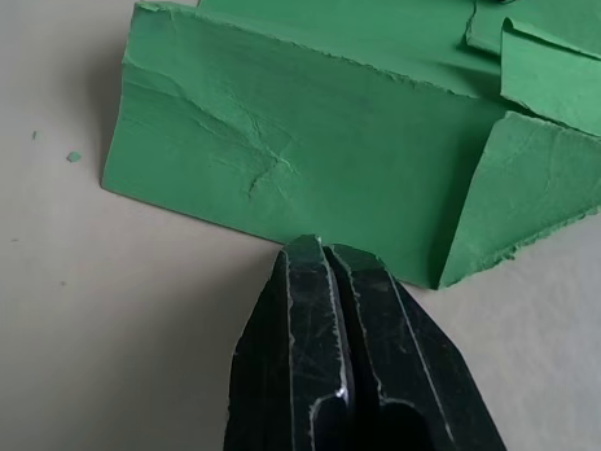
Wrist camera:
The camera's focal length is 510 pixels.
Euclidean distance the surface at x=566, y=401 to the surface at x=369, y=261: 4.4 cm
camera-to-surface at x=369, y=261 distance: 9.7 cm
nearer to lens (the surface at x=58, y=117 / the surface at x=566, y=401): The surface at x=566, y=401
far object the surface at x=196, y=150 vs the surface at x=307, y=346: The surface at x=196, y=150
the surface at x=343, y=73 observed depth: 10.4 cm
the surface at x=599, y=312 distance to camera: 10.1 cm
